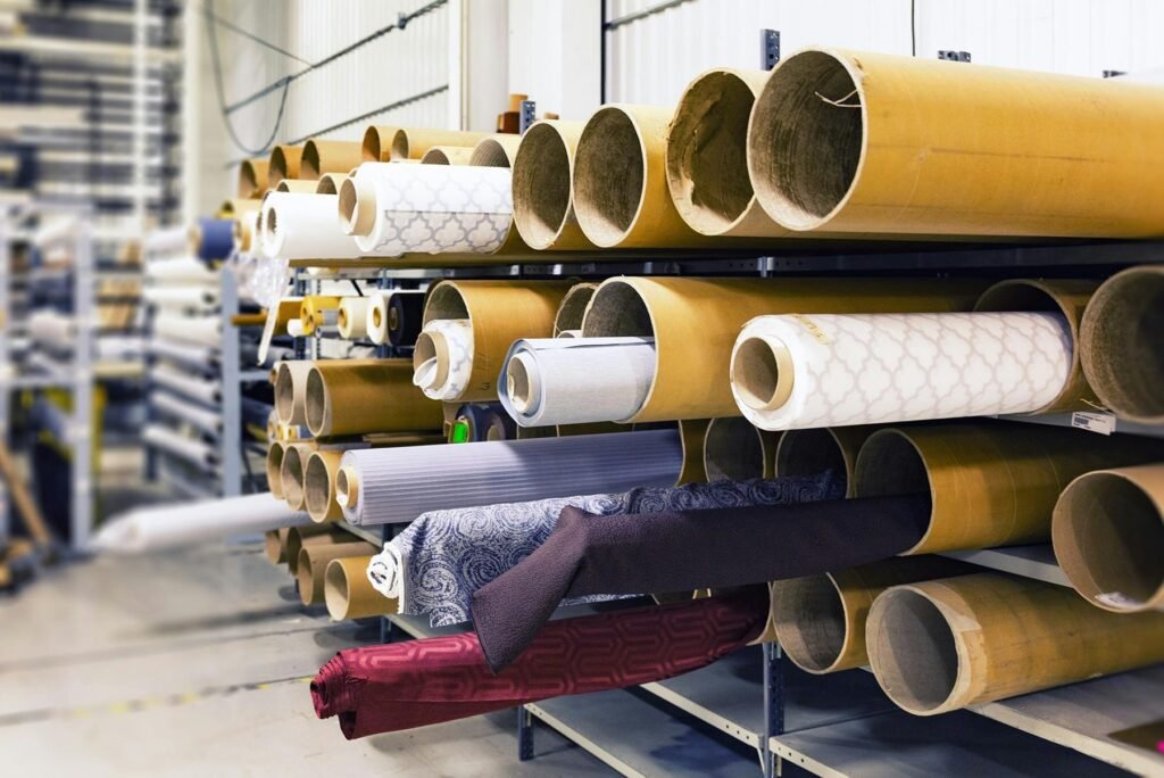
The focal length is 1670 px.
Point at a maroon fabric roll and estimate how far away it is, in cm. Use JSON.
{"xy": [686, 557], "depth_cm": 228.6}
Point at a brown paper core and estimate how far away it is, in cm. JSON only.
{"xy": [806, 140], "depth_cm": 212.4}
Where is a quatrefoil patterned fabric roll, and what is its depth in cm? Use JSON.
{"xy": [896, 367], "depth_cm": 214.0}
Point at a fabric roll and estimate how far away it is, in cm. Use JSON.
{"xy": [518, 529], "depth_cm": 250.3}
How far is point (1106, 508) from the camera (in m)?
2.224
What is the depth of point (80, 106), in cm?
138.0
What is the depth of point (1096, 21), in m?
2.969
